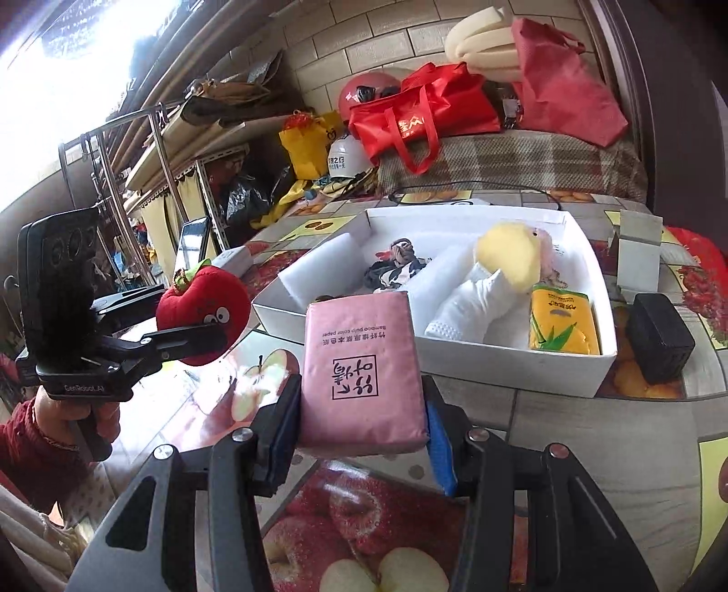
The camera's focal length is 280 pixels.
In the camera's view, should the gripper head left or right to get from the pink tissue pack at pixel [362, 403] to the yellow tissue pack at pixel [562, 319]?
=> right
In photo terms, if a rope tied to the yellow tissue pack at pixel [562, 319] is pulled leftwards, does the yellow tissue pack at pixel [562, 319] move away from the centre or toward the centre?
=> toward the centre
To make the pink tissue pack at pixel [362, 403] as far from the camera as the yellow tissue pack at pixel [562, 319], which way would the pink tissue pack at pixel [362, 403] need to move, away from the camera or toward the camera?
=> away from the camera
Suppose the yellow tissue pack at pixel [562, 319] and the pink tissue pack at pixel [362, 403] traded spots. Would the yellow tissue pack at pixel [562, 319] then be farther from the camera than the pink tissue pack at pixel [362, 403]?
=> no
